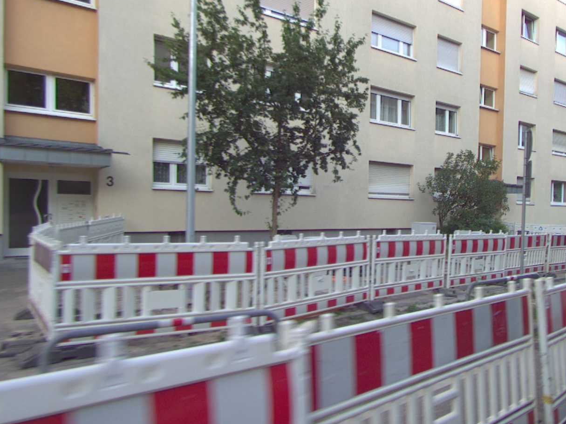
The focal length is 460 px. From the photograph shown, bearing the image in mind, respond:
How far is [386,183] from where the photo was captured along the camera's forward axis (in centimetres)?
1803

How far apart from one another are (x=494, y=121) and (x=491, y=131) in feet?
1.89

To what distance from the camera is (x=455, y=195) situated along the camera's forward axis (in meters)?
17.2

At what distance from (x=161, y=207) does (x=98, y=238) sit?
2.46 meters

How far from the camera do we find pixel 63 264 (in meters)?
4.77

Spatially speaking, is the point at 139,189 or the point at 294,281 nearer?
the point at 294,281

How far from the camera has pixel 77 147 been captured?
1108 cm

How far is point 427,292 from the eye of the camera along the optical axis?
324 inches

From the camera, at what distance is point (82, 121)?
12.5 metres

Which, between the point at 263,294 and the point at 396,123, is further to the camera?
the point at 396,123

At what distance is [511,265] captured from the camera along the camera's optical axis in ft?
32.5

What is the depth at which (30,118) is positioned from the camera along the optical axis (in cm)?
1193

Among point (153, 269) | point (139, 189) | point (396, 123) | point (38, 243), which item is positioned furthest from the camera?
point (396, 123)

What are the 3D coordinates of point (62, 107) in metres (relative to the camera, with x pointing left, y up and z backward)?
(6.83, 3.14, -15.23)

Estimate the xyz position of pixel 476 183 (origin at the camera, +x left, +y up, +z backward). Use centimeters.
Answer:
(-722, 103, -1664)

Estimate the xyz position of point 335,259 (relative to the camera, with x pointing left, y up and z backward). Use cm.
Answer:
(-74, -64, -642)

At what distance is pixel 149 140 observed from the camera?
13.1 meters

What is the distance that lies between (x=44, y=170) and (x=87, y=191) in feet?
3.81

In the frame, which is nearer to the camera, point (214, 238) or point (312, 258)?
point (312, 258)

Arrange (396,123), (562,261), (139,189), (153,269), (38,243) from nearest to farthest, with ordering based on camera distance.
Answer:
(153,269) → (38,243) → (562,261) → (139,189) → (396,123)

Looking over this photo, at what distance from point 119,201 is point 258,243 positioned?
14.3ft

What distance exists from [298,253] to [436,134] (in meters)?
15.2

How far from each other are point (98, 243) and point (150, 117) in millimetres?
3813
